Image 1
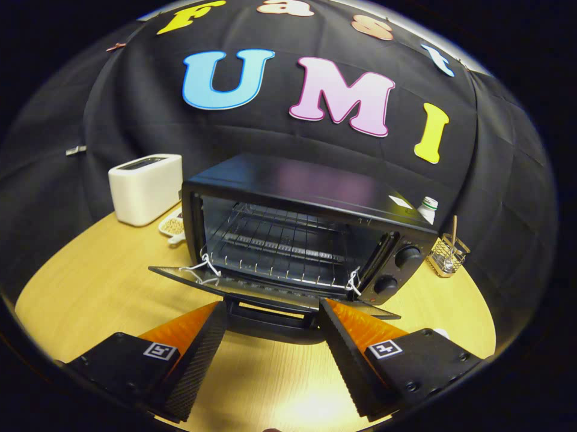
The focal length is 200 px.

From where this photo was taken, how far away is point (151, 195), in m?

0.375

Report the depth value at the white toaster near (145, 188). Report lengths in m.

0.351

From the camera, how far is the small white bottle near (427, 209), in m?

0.367

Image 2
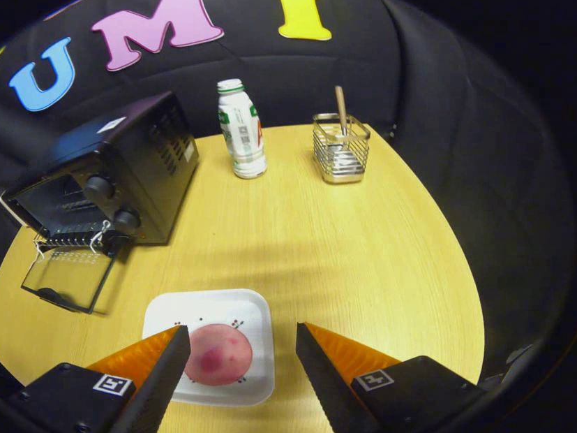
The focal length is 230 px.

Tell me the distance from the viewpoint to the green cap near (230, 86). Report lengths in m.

0.282

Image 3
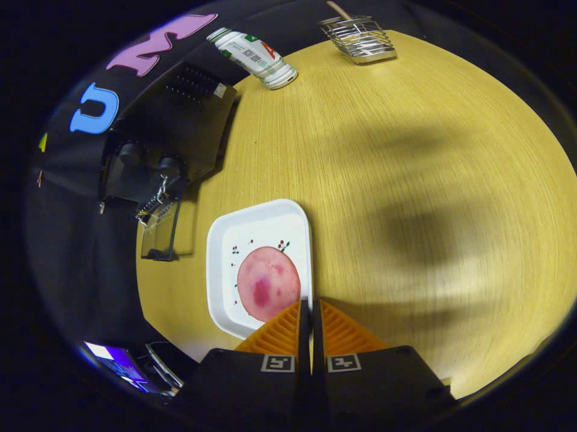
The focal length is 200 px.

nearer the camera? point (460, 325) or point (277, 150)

point (460, 325)

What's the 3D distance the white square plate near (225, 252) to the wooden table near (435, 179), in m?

0.247

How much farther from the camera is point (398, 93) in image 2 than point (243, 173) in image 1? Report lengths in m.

0.395

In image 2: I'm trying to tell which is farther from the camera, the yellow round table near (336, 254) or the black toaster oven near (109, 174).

yellow round table

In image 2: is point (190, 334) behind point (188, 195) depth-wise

No

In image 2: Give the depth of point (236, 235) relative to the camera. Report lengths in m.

0.317

